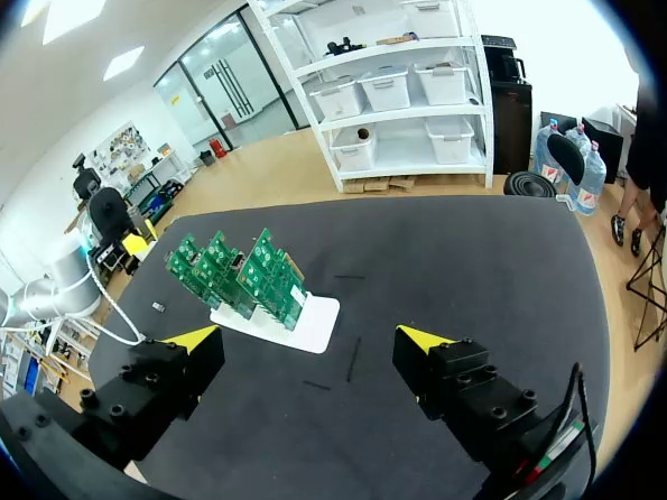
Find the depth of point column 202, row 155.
The camera is 374 cm from point column 202, row 155.
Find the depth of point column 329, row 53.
The camera is 118 cm from point column 329, row 53.
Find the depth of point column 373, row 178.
The camera is 169 cm from point column 373, row 178.
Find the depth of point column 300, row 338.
The camera is 30 cm from point column 300, row 338.
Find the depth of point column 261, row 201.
The camera is 215 cm from point column 261, row 201.
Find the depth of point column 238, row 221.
The camera is 56 cm from point column 238, row 221.
